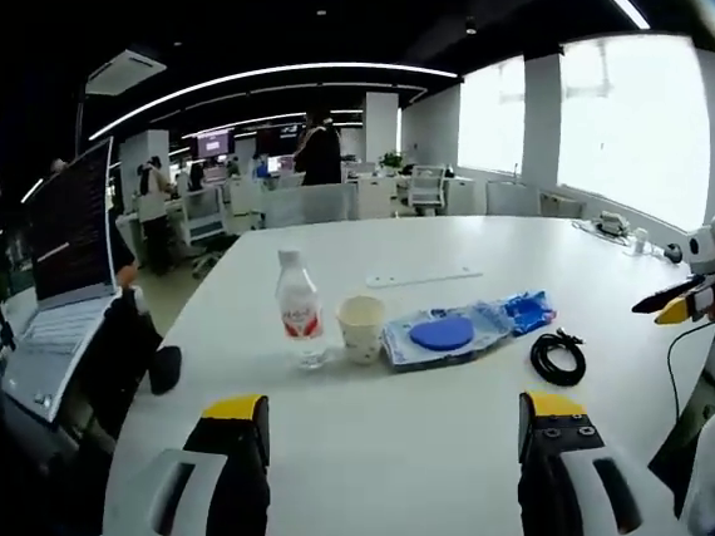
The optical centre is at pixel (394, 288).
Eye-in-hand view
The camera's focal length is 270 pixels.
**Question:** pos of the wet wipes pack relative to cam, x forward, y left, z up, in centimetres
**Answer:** (41.9, -8.0, -8.7)

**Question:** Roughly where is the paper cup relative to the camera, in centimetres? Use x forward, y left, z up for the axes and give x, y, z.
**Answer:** (33.6, 4.3, -6.3)

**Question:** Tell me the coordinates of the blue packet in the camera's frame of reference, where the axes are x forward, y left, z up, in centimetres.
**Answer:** (47.6, -26.7, -6.2)

